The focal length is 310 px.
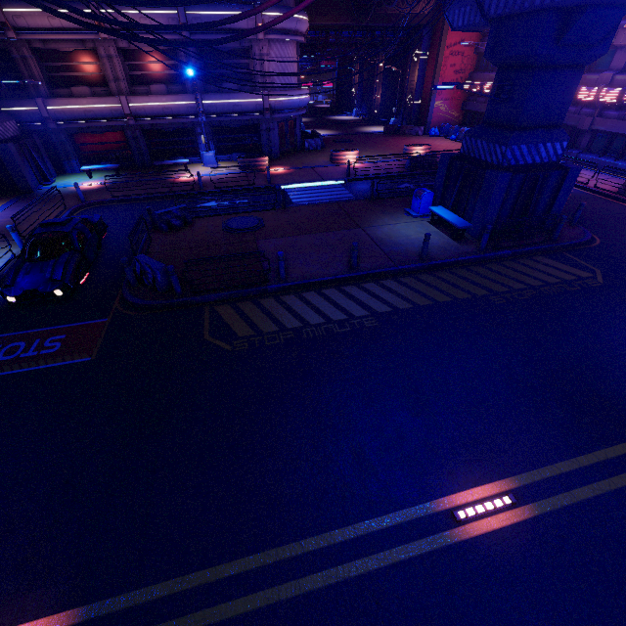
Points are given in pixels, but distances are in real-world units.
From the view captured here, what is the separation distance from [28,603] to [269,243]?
11951 mm

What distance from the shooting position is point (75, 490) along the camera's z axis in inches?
233

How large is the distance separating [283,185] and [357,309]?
13.6 m

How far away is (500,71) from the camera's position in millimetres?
12336

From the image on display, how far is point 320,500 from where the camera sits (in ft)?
18.7

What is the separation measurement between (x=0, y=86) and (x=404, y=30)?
36447mm

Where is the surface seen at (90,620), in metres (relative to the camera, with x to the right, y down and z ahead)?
(-3.20, 4.42, 4.50)

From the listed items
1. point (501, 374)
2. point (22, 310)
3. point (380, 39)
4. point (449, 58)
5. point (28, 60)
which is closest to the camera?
point (501, 374)

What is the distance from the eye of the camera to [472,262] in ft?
41.0

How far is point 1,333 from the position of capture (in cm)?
953

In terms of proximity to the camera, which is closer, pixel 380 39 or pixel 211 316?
pixel 211 316

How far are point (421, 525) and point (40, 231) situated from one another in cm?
1472

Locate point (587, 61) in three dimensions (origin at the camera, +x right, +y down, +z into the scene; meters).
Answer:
(9.73, -8.93, 11.10)

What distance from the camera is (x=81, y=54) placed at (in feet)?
67.6

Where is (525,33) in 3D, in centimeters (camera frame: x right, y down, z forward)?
(726, -954, 1069)

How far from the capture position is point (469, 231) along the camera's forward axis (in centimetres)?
1407

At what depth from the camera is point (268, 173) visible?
2041 centimetres

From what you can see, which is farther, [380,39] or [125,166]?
[380,39]

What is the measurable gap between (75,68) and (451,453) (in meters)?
30.5

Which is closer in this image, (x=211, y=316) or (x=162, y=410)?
(x=162, y=410)

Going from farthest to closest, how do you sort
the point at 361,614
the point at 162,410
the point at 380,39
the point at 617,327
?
the point at 380,39 > the point at 617,327 > the point at 162,410 > the point at 361,614

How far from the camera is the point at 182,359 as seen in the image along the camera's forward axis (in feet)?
28.0

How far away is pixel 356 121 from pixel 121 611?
50.5m
